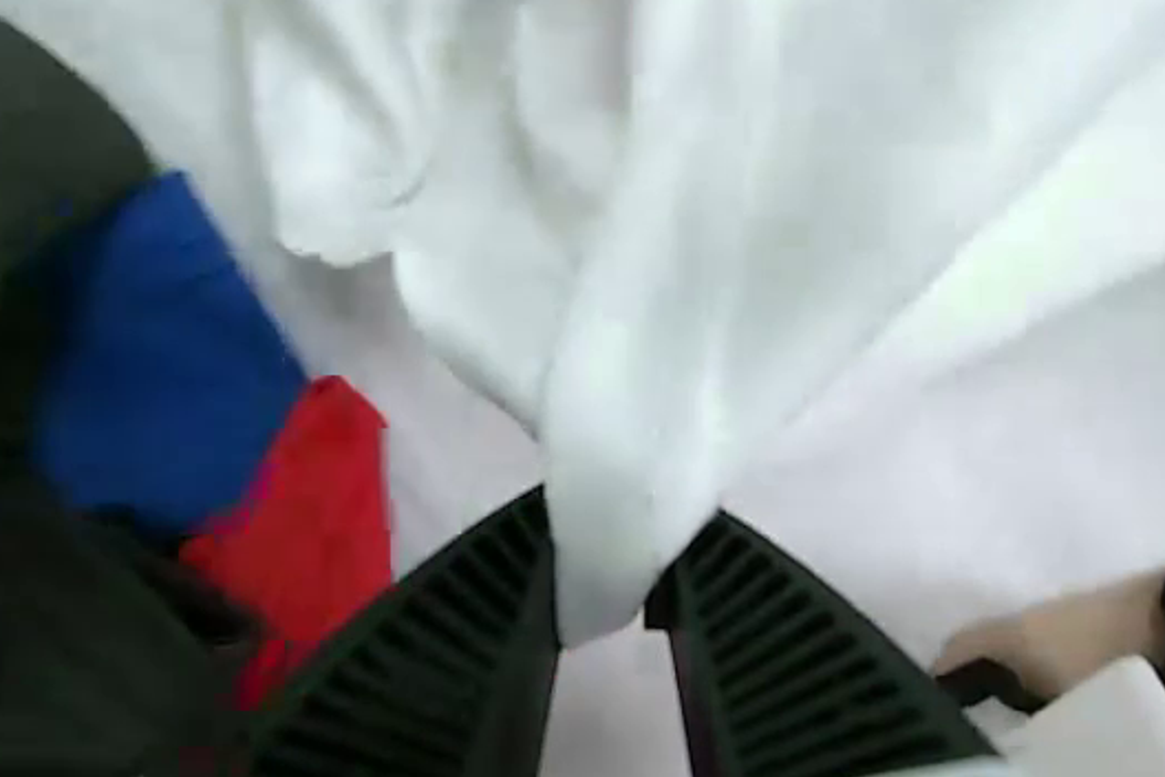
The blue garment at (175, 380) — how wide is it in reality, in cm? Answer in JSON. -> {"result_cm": 4.6}
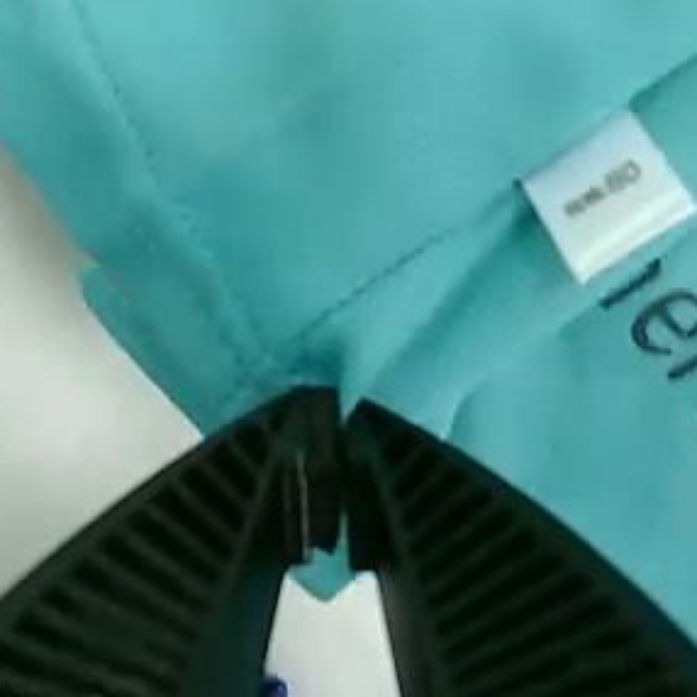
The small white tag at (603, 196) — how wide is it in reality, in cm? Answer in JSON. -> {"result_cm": 1.9}
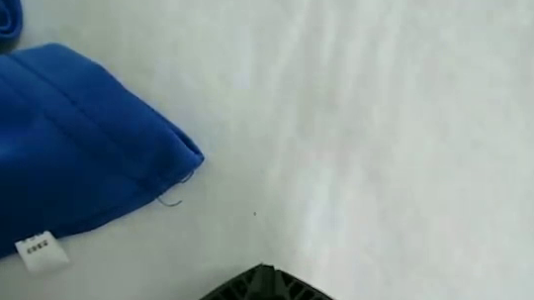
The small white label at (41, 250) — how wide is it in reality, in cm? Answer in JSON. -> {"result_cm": 1.3}
